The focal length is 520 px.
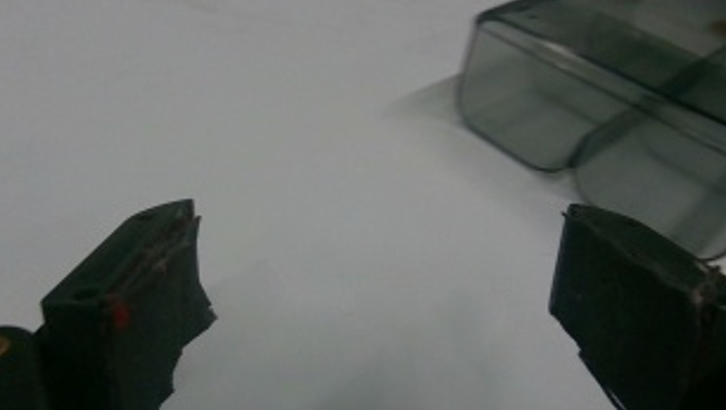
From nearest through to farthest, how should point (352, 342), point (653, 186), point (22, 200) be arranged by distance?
point (352, 342) → point (22, 200) → point (653, 186)

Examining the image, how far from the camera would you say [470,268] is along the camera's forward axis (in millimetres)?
176

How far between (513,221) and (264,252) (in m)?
0.094

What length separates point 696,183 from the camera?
0.583ft

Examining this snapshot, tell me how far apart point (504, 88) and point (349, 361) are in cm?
13.1

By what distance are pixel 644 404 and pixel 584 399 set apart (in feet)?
0.246

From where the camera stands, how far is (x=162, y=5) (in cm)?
28.9

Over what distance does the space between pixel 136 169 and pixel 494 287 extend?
0.135 meters

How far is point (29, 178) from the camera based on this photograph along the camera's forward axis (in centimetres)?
17.5

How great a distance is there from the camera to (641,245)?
8.5 cm

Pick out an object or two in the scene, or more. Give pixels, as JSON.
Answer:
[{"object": "box", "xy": [660, 88]}]

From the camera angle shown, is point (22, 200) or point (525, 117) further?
point (525, 117)

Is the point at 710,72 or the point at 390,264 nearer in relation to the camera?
the point at 390,264

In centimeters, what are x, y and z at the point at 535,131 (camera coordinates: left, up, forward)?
(-6.9, 3.0, 21.4)

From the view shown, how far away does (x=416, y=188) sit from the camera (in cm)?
20.2

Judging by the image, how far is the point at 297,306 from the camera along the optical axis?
0.504 feet

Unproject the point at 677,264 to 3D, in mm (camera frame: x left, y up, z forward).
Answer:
(-46, -9, 79)

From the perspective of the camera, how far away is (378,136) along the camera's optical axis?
0.224 metres
